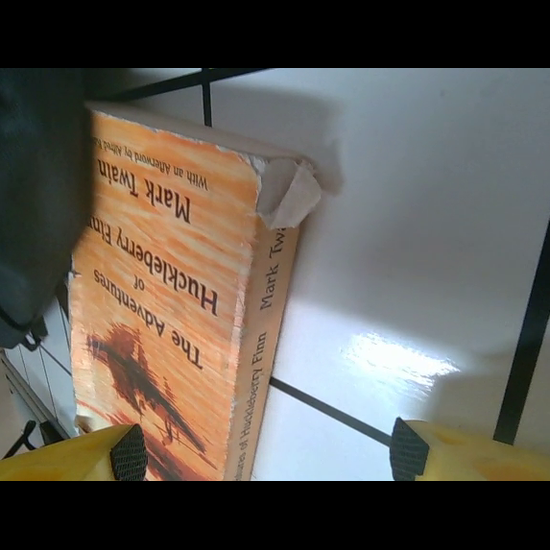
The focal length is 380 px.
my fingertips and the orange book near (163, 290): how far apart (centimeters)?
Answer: 6.7 cm
